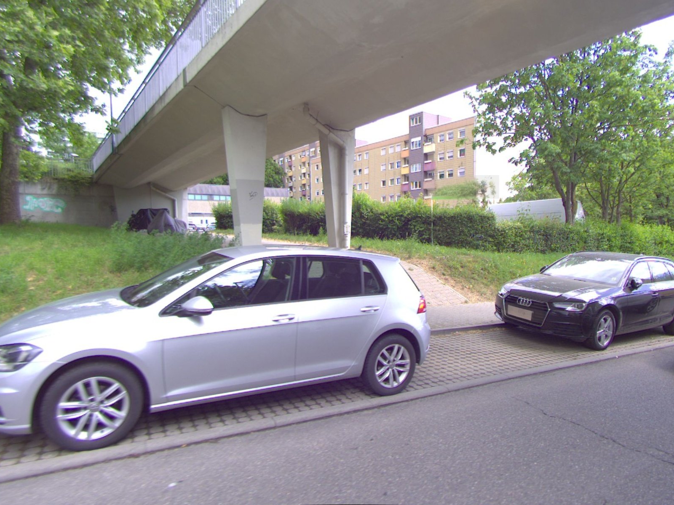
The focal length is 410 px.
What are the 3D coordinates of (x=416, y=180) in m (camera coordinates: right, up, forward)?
(12.56, 10.84, 64.91)

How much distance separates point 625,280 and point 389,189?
64.7 metres

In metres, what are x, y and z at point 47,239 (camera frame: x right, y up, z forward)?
(-7.17, 0.31, 10.63)

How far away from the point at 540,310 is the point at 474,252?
6412mm

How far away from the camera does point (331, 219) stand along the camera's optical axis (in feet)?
41.2

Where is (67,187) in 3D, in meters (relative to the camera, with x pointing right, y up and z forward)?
(-16.42, 3.81, 26.12)

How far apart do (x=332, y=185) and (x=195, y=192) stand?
6228cm

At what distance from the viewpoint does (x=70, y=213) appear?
26319mm

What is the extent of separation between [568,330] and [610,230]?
1557 cm

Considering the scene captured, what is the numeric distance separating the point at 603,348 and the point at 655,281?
89.1 inches

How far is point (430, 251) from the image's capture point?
12398 mm

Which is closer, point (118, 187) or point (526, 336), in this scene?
point (526, 336)

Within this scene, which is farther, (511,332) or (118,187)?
(118,187)

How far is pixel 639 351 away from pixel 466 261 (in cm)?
584

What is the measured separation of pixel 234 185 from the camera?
35.1 ft

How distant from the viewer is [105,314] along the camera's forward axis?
3.25 m

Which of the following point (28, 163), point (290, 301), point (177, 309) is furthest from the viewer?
point (28, 163)

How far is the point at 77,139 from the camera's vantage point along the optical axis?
17.3 meters

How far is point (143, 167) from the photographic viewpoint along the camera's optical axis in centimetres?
2002

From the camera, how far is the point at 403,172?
68.2 metres

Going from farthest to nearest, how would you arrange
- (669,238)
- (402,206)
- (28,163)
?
(28,163) → (669,238) → (402,206)

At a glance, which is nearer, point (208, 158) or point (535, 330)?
point (535, 330)

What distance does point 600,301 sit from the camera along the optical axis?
619cm
